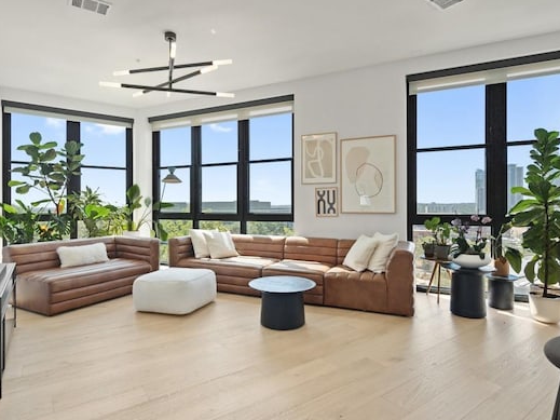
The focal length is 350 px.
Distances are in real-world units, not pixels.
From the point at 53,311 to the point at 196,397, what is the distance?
2.44 metres

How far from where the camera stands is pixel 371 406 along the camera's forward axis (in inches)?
81.8

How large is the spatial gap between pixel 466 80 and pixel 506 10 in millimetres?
1019

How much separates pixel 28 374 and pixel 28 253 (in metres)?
2.30

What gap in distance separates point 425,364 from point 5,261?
180 inches

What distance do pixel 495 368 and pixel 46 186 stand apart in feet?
20.4

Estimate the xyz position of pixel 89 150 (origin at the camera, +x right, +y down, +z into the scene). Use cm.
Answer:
(-354, -110, 644)

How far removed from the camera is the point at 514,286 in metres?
4.28

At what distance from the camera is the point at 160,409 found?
2.02 meters

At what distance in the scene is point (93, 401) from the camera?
6.86 ft

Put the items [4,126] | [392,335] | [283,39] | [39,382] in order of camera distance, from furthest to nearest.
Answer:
[4,126] > [283,39] > [392,335] > [39,382]

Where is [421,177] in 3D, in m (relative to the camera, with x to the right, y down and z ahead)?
(1.87, -0.43, 4.75)

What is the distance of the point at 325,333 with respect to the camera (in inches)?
129

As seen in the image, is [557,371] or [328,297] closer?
[557,371]

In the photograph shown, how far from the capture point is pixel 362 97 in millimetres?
4950

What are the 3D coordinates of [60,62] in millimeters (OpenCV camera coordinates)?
(-2881, -1942, 4565)

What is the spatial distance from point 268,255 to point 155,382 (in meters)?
2.98

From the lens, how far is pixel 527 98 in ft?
13.8

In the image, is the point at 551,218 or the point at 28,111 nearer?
the point at 551,218

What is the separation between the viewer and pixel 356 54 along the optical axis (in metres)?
4.47

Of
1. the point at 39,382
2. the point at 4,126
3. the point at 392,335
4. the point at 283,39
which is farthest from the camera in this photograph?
the point at 4,126

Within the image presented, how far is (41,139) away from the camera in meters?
5.49

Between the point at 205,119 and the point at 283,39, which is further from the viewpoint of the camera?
the point at 205,119
